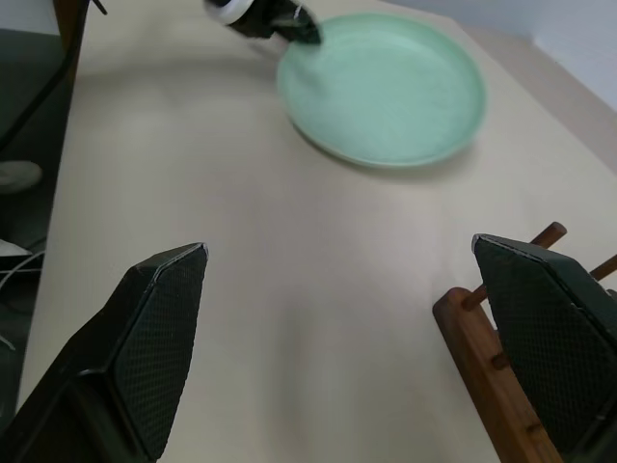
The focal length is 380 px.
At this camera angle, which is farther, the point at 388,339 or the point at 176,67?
the point at 176,67

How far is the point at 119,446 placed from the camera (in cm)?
6.1

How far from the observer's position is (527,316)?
7.8cm

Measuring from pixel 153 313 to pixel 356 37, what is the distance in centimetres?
41.3

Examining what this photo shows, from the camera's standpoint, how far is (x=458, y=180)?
33.8 centimetres

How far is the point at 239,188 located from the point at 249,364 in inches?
5.12

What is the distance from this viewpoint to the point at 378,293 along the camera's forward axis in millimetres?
250

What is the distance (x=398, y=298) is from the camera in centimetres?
25.2

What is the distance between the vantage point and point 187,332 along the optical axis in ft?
0.275

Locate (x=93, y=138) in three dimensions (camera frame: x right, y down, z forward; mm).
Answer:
(-157, -70, 282)

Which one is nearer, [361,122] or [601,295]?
[601,295]

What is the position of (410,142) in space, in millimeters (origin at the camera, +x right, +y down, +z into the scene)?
(99, -82, 352)

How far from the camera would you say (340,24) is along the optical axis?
15.78 inches

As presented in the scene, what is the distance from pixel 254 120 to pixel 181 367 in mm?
279

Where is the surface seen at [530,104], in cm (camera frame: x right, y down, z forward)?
(30.2, -16.9, 50.1)

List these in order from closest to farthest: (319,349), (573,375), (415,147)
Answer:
(573,375) < (319,349) < (415,147)

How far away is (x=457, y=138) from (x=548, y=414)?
1.048ft

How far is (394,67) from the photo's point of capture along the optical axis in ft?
1.328

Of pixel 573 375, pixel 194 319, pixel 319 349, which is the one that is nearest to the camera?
pixel 573 375

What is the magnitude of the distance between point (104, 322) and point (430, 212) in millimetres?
283

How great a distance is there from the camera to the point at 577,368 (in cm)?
6.4

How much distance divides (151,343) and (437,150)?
32.9 centimetres
